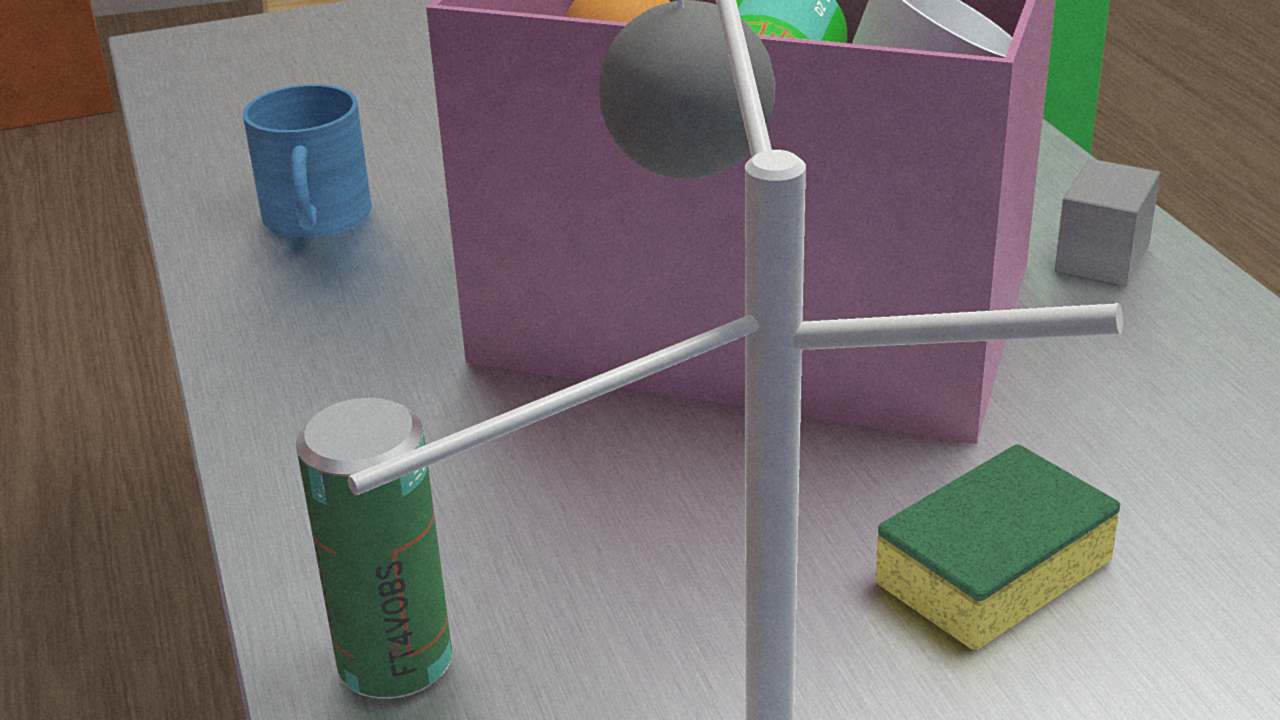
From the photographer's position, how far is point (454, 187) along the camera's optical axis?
916 mm

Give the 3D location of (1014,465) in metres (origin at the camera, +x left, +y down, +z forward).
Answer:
(-0.184, 0.052, 0.819)

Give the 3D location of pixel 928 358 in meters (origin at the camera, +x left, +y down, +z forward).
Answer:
(-0.152, -0.001, 0.877)

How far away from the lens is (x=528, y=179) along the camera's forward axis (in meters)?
0.897

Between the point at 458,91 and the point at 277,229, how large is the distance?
0.286 meters

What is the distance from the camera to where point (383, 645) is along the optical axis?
0.728m

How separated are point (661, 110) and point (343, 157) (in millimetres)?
540

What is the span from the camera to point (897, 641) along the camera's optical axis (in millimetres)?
770

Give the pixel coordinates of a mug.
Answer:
(308, 162)

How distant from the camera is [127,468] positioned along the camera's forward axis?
1.987 m

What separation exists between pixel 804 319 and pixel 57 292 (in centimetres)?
171.6

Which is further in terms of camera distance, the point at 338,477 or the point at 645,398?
the point at 645,398

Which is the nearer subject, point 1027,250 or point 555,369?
point 555,369

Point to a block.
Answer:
(1106, 222)

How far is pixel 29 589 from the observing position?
180.8 cm

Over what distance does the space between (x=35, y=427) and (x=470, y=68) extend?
1386 millimetres

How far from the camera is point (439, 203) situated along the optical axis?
1150mm

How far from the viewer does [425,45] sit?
138.7cm

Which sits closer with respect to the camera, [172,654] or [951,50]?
[951,50]
